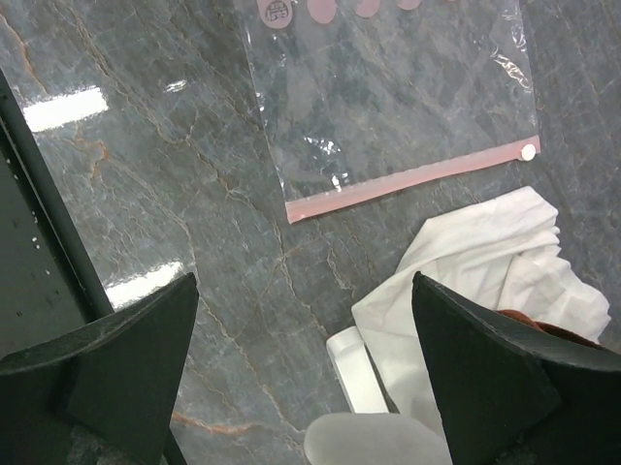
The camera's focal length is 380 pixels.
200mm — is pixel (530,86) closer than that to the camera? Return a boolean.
false
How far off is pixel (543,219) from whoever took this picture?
Roughly 34.2cm.
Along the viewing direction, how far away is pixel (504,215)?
Close to 34.9cm.
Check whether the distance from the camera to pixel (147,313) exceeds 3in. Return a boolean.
true
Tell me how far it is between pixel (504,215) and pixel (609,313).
I'd say 20.3cm.
